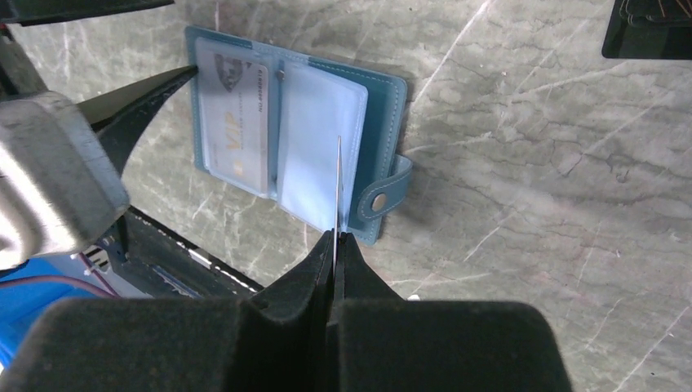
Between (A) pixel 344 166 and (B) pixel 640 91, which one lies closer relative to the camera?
(B) pixel 640 91

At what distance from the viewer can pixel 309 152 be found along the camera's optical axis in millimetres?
209

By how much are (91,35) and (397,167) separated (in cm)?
28.0

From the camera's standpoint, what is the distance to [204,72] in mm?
226

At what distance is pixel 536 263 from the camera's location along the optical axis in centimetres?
18.4

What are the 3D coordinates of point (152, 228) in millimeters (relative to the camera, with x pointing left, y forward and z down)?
(210, 369, 36)

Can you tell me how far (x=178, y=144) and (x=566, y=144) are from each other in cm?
27.4

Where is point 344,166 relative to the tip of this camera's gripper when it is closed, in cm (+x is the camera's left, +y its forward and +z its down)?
(-0.2, 4.1, -3.4)

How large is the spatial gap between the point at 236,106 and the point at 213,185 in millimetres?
92

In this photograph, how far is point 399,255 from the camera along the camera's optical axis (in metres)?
0.23

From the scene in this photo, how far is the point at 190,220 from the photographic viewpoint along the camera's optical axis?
32.9 cm

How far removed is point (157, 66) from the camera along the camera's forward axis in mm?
264

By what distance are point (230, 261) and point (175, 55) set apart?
178mm

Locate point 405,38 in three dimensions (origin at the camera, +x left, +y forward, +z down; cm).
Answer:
(-2.6, 16.9, -7.5)

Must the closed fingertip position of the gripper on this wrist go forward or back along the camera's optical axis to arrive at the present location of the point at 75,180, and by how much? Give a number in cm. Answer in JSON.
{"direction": "back", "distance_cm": 5.3}

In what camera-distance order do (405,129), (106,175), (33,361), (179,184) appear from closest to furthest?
(33,361)
(106,175)
(405,129)
(179,184)

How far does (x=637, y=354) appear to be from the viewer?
0.18 m

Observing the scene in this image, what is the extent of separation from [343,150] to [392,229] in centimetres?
6.2

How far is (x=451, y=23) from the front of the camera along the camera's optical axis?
0.16 metres

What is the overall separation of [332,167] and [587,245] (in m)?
0.13

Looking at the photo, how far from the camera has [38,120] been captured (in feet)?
0.29

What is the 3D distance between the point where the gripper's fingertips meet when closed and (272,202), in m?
0.13

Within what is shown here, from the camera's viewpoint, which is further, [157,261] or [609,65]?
[157,261]

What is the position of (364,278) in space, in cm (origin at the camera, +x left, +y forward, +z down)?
(-0.3, 9.3, 2.2)

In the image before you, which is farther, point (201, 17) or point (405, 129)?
point (201, 17)

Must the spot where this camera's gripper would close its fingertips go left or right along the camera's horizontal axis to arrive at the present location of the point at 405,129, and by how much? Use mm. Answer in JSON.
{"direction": "right", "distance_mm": 34}

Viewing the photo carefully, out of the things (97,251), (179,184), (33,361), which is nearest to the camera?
(33,361)
